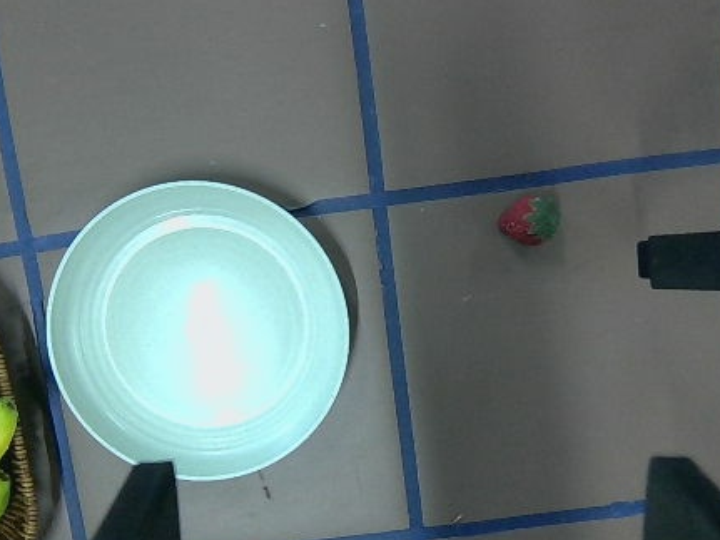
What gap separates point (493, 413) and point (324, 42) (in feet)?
0.89

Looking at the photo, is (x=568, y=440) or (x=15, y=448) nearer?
(x=15, y=448)

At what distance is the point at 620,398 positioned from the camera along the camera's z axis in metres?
0.54

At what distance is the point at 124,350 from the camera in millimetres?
522

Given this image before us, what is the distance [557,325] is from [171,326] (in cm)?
25.9

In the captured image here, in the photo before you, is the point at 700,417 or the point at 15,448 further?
the point at 700,417

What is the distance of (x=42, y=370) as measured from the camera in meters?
0.53

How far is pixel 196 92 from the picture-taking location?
0.51 m

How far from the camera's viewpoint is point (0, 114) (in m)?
0.51

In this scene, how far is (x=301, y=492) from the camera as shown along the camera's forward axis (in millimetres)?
542

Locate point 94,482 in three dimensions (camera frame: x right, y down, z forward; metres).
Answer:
(-0.185, 0.148, 0.540)

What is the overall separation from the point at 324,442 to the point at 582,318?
194 millimetres

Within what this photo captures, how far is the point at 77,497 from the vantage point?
54.2 centimetres

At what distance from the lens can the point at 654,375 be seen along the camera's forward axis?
0.53m

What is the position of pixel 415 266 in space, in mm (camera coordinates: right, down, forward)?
(37, -2, 523)

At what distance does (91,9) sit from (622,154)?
35.6cm

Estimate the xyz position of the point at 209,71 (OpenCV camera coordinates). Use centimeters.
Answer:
(-9.7, -12.8, 50.7)

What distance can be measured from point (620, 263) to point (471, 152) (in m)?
0.12

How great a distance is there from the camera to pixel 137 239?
0.51 meters

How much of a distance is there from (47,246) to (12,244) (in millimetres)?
24

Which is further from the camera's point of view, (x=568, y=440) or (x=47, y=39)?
(x=568, y=440)
